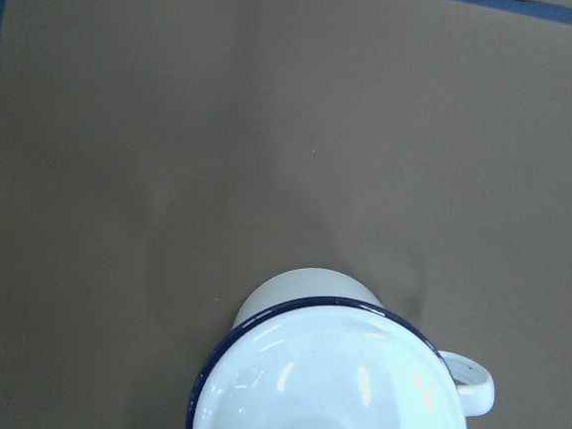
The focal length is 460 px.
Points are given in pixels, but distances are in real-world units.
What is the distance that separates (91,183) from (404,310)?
0.662 ft

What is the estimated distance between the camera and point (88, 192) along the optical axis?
0.900ft

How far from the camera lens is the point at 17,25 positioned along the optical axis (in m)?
0.27

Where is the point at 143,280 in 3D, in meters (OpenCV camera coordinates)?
(-0.085, 0.039, 0.278)

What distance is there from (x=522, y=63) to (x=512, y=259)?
116 millimetres

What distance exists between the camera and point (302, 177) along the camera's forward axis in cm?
27.4

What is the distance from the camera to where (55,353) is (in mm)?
281

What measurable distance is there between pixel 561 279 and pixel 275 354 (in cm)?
20.0

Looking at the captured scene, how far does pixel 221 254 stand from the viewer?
0.28m

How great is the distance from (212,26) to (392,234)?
162 millimetres

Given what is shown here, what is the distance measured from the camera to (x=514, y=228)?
276mm

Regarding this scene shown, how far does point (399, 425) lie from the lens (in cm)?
17.5

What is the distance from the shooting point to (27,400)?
0.28 meters

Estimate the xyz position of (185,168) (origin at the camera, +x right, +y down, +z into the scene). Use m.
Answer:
(-0.059, -0.027, 0.274)

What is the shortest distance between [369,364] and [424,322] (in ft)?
0.39

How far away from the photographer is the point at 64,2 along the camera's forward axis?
267mm

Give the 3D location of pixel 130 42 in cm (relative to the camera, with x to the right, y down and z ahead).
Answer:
(-9.1, -10.1, 26.8)

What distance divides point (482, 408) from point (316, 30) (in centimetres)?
21.6
